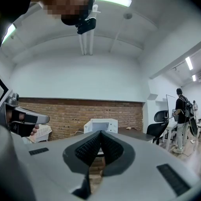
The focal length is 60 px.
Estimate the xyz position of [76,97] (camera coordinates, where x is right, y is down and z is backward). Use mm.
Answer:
(-510, -62, -1181)

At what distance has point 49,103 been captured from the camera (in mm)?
1174

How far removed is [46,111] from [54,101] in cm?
32.4

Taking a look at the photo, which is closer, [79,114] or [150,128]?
[150,128]

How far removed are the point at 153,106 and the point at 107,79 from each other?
1567mm

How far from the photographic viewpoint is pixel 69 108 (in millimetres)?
1242

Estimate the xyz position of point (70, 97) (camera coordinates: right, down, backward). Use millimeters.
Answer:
(-627, -54, -1163)

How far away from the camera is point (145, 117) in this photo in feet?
4.550

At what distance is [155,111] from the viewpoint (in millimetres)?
1358

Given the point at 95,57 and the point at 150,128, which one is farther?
the point at 95,57

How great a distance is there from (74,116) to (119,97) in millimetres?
1101

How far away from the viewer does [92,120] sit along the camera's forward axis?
0.897 meters

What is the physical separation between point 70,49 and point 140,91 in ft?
8.007

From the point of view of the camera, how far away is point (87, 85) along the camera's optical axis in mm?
1259

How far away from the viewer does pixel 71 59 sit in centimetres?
132.9

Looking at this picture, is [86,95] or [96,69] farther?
[96,69]

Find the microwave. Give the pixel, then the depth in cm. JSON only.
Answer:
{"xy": [101, 126], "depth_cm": 99.1}

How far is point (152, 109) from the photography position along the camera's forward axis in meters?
1.354
